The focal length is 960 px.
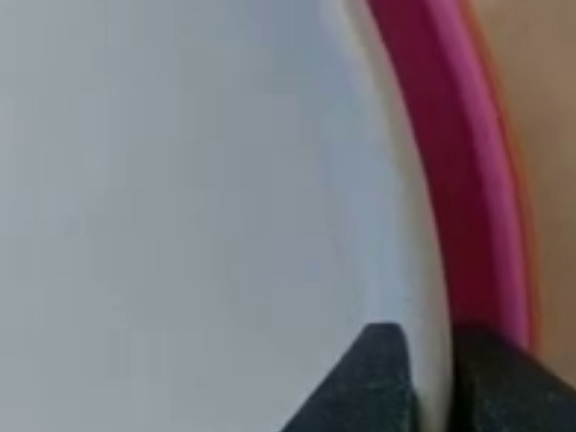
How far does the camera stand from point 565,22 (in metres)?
0.146

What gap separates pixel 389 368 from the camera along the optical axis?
0.294ft

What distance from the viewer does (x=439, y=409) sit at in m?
0.090

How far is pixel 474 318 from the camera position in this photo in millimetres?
109

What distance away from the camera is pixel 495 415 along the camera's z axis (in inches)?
3.16

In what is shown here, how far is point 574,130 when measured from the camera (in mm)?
147

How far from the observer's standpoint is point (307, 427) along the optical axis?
0.254 feet

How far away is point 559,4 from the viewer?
0.146 m
